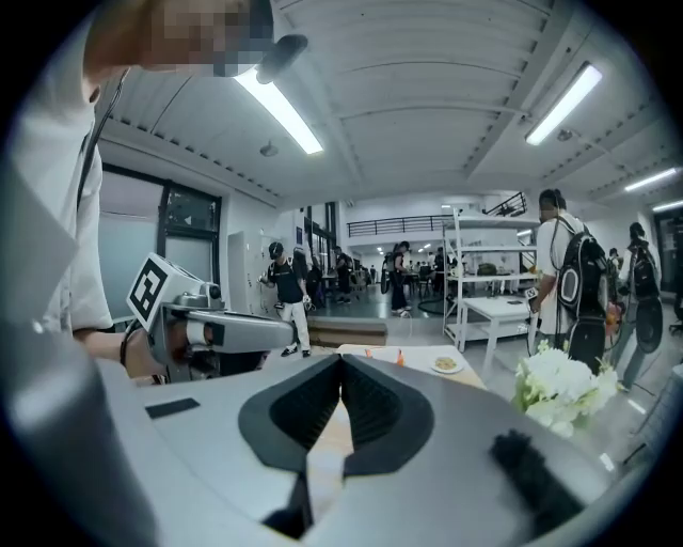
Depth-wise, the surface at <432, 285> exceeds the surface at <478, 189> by 1.99 m.
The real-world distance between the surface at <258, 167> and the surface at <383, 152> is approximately 1.92 m.
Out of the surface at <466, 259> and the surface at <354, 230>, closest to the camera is the surface at <466, 259>.
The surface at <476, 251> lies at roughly 1.98 m from the camera.
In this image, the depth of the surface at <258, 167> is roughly 2.07 m.
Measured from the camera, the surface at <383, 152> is 2.00 m away.
